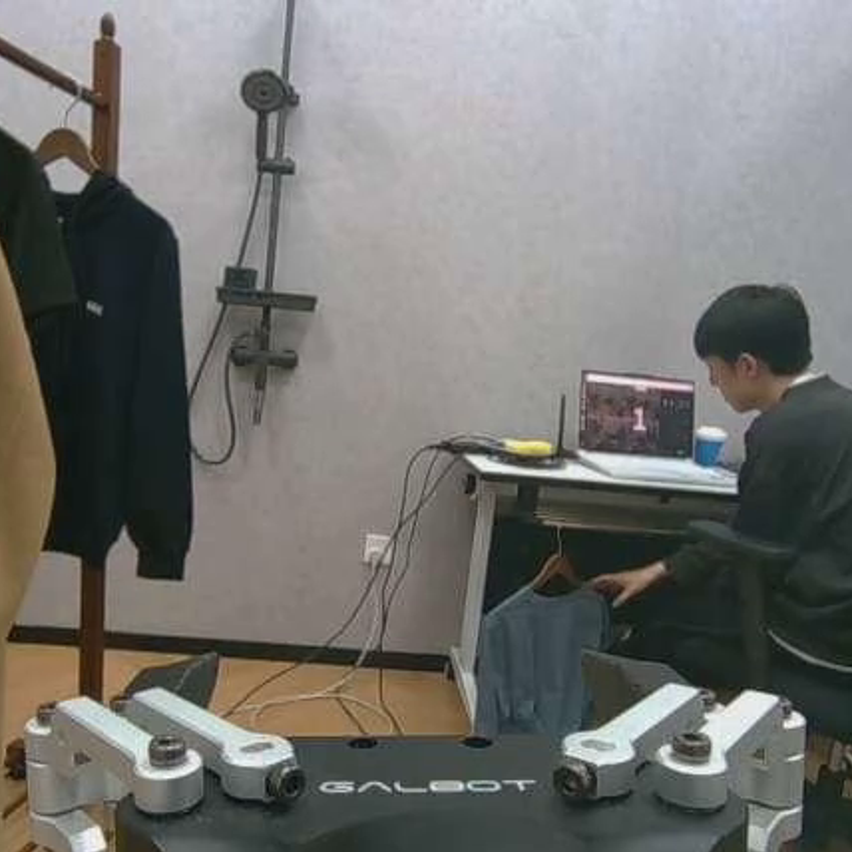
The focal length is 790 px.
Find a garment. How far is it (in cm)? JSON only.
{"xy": [112, 367], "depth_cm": 119.4}
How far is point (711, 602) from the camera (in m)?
1.85
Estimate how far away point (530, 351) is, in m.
2.35
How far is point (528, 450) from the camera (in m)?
2.05
